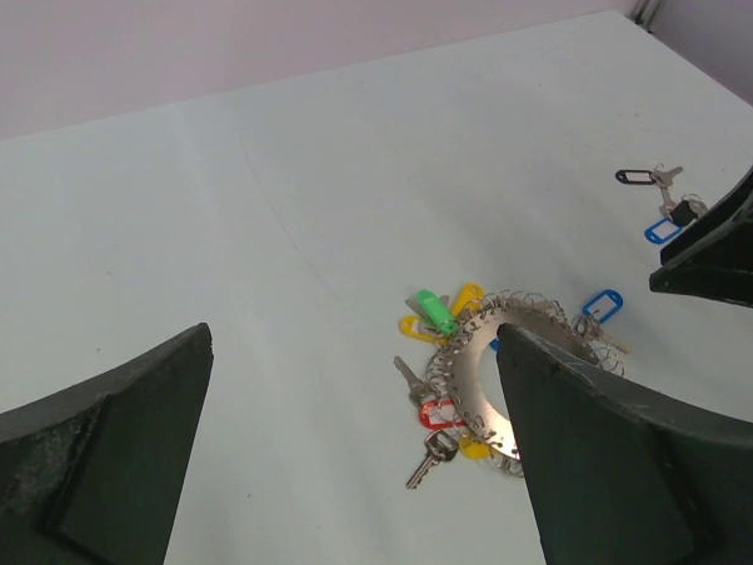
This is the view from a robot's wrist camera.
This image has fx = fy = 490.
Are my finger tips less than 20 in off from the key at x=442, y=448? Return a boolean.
true
